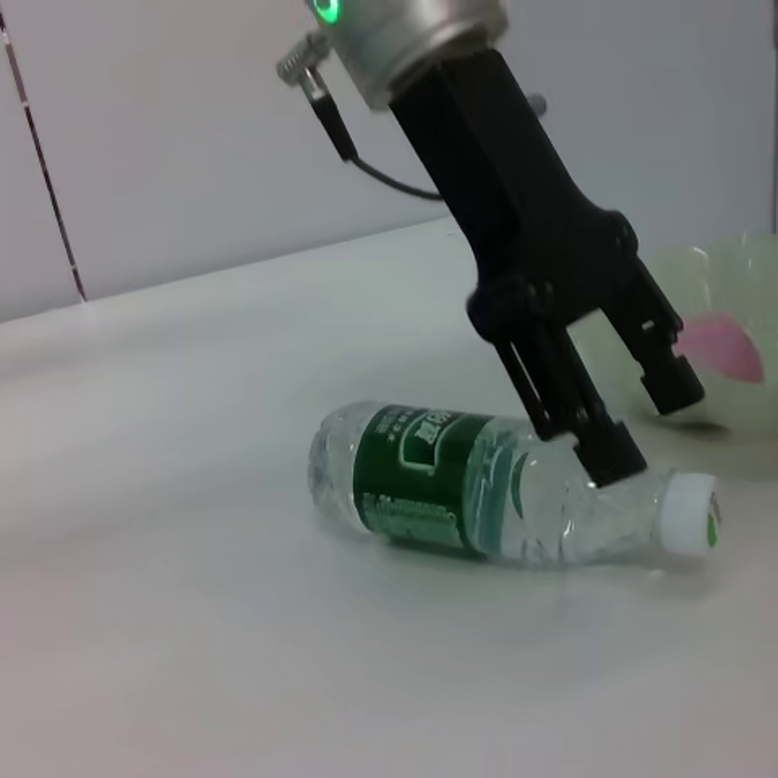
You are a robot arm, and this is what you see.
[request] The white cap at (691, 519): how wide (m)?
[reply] 0.023 m.
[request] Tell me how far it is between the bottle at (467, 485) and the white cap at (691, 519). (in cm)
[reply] 9.0 cm.
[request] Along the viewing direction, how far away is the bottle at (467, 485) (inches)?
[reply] 15.7 in.
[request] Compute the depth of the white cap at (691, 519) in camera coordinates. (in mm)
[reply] 380 mm.
